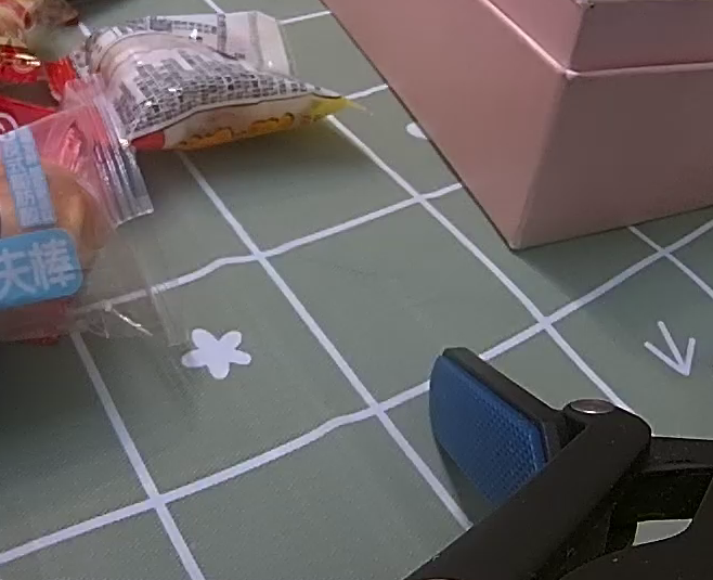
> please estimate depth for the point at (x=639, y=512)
It's roughly 9.6 cm from the lens.
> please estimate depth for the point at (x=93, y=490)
It's roughly 14.1 cm from the lens.
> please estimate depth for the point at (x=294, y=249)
It's roughly 19.4 cm from the lens.
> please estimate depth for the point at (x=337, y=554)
It's roughly 14.1 cm from the lens.
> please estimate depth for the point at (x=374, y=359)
It's roughly 17.3 cm from the lens.
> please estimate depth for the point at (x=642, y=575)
It's roughly 6.9 cm from the lens.
